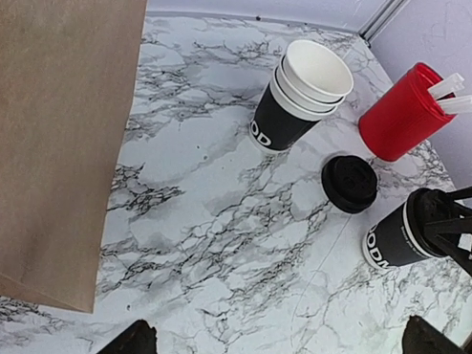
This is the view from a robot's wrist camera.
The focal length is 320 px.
Suppose you stand behind the camera facing the same way. Which shoulder, right or left, is the cup farther from?
Left.
Suppose the cup gets bumped leftward in the photo. Does that move it toward the centre?
Yes.
In a 180-degree rotated copy of this photo, is the gripper to the right of the black lid?
Yes.
